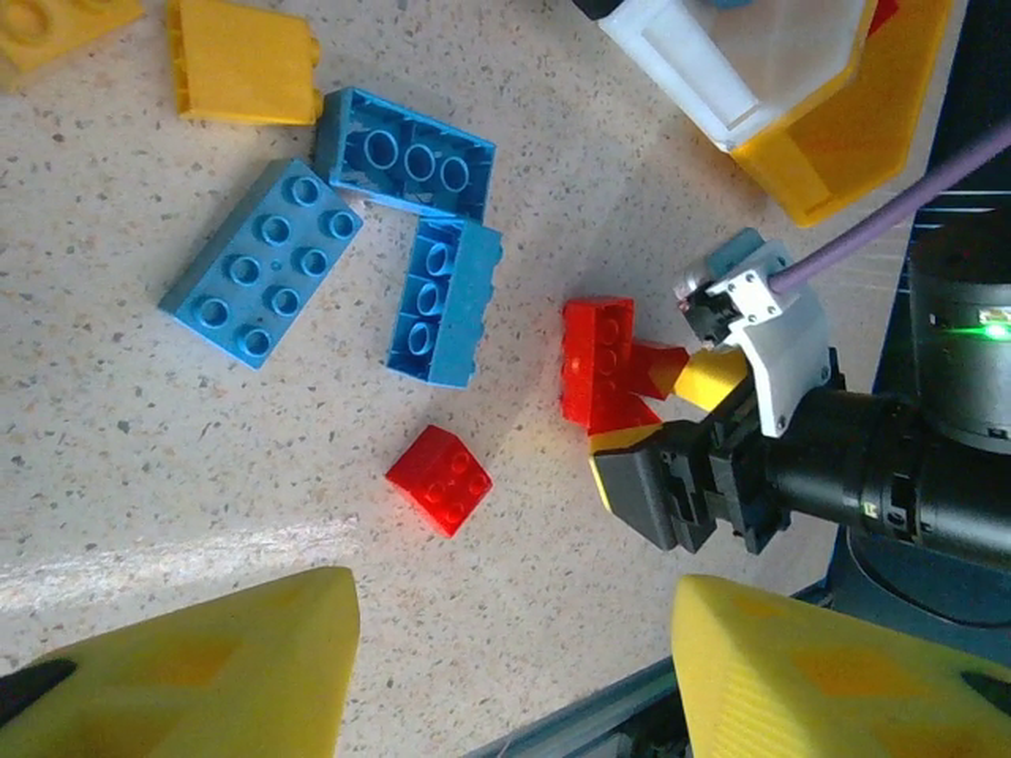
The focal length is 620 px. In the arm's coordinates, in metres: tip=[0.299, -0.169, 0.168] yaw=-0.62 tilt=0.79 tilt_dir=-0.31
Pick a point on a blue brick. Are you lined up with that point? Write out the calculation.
Blue brick: at (261, 267)
Where the gripper would land if it went straight down: (188, 394)
Gap right in the picture ≈ 0.019 m
Gap up in the picture ≈ 0.042 m
Picture right, in the arm's axes = (cos(yaw), sin(yaw)) = (cos(-0.62), sin(-0.62)) = (0.814, -0.581)
Picture up, in the arm's axes = (-sin(yaw), cos(yaw)) = (0.581, 0.814)
Move = gap right * picture right + gap up * picture up = 0.019 * (0.814, -0.581) + 0.042 * (0.581, 0.814) = (0.040, 0.023) m
Goal = tip + move = (0.299, -0.169) + (0.040, 0.023) = (0.339, -0.146) m
Distance to move = sqrt(0.040^2 + 0.023^2) = 0.046 m
Lined up (within 0.02 m)? 0.046 >= 0.02, so no
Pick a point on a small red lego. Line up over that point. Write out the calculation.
Small red lego: at (436, 474)
Where the gripper would land if it went straight down: (188, 394)
Gap right in the picture ≈ 0.087 m
Gap up in the picture ≈ -0.047 m
Picture right, in the arm's axes = (cos(yaw), sin(yaw)) = (cos(-0.62), sin(-0.62)) = (0.814, -0.581)
Picture up, in the arm's axes = (-sin(yaw), cos(yaw)) = (0.581, 0.814)
Move = gap right * picture right + gap up * picture up = 0.087 * (0.814, -0.581) + (-0.047) * (0.581, 0.814) = (0.044, -0.089) m
Goal = tip + move = (0.299, -0.169) + (0.044, -0.089) = (0.343, -0.258) m
Distance to move = sqrt(0.044^2 + (-0.089)^2) = 0.099 m
Already lined up (within 0.02 m)? 0.099 >= 0.02, so no
